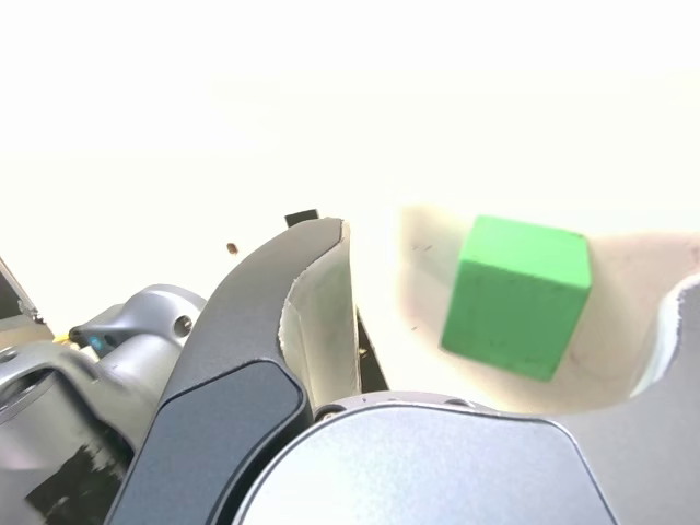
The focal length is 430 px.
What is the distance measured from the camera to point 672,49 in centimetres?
12.3

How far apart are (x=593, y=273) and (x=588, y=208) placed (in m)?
0.026

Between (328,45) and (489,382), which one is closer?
(328,45)

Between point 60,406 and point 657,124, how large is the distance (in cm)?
25.6

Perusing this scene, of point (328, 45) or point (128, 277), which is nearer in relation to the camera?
point (328, 45)

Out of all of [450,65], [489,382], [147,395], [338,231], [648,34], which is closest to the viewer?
[338,231]

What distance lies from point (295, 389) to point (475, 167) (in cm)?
12.2

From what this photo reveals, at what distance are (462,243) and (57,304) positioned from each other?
1.045 feet

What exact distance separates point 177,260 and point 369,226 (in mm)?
127

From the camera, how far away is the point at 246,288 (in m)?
0.089

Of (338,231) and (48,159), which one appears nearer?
(338,231)

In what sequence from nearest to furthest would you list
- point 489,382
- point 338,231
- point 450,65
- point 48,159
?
point 338,231
point 450,65
point 489,382
point 48,159

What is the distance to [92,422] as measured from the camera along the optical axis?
0.199 m

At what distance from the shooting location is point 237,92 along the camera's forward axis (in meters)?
0.186

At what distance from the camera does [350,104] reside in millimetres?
169

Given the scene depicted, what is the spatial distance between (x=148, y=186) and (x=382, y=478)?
225mm

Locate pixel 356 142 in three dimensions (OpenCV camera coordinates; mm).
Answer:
(4, -49, 175)

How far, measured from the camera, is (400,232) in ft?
0.607

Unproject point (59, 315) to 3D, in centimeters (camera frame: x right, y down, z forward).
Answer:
(-23.0, 4.2, 33.9)

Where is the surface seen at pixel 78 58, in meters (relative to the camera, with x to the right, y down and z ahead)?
(-0.135, -0.103, 0.213)

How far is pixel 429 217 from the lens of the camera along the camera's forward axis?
17.7 centimetres

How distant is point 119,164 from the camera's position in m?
0.235

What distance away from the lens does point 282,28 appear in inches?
6.52
